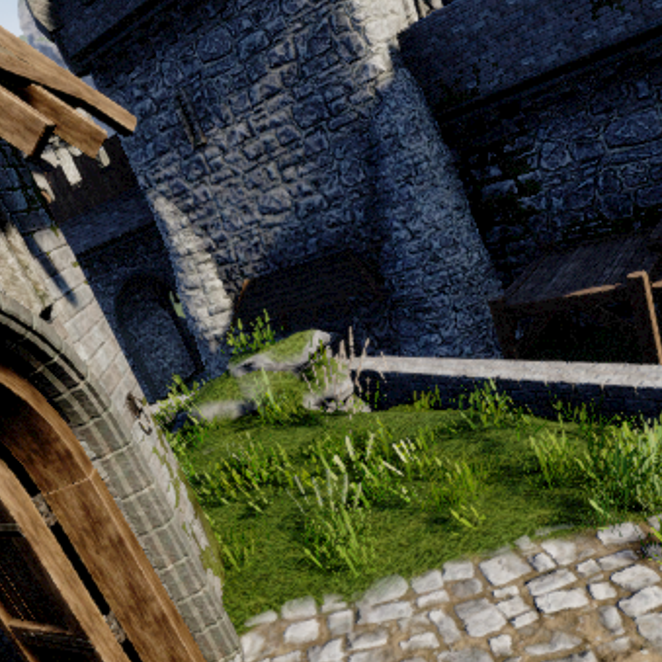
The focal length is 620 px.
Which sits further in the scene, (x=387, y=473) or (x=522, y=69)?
(x=522, y=69)

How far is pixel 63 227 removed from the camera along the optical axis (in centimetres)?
2898

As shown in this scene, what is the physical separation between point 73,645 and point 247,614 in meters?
1.68

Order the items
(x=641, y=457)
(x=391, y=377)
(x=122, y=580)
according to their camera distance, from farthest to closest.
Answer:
(x=391, y=377), (x=641, y=457), (x=122, y=580)

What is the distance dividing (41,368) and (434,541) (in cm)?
395

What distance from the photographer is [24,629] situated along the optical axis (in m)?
5.00

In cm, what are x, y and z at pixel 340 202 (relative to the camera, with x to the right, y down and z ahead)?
(15, -393, 2052)

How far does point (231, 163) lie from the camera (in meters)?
21.4

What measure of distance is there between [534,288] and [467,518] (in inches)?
445

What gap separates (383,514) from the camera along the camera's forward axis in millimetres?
6659

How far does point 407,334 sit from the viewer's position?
21.1m

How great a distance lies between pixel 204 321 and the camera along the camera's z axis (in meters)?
23.6

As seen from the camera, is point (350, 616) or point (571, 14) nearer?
point (350, 616)

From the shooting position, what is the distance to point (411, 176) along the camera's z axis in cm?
1912

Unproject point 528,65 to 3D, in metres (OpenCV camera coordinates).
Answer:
(4.97, -6.80, 18.32)

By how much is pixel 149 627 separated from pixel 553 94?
59.1 ft

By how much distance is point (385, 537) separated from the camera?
20.6 ft

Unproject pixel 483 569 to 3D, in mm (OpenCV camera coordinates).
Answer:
(1286, 2077, 5422)

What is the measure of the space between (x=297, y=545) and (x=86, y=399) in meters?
3.20

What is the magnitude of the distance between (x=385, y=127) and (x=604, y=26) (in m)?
5.52

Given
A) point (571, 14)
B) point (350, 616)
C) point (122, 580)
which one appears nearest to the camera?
point (122, 580)

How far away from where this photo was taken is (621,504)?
571cm

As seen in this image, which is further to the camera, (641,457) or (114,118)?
(641,457)
